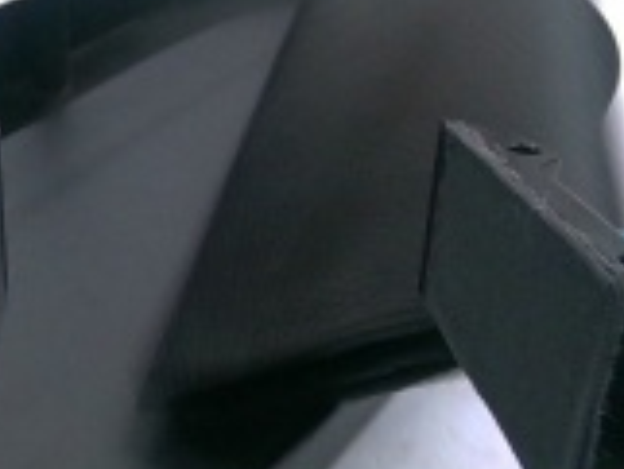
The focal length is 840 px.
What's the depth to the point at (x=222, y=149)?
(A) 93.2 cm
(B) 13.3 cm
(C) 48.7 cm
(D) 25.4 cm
(D) 25.4 cm
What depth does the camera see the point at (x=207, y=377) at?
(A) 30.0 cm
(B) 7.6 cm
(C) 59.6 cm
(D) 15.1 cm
(D) 15.1 cm
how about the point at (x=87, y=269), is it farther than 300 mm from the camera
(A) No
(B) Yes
(A) No
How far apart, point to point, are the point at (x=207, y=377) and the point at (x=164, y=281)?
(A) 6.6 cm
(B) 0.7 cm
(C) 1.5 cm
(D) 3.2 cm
(A) 6.6 cm
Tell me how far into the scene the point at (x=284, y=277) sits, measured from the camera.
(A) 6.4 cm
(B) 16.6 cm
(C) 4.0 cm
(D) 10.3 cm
(B) 16.6 cm
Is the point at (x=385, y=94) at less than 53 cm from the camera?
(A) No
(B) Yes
(B) Yes
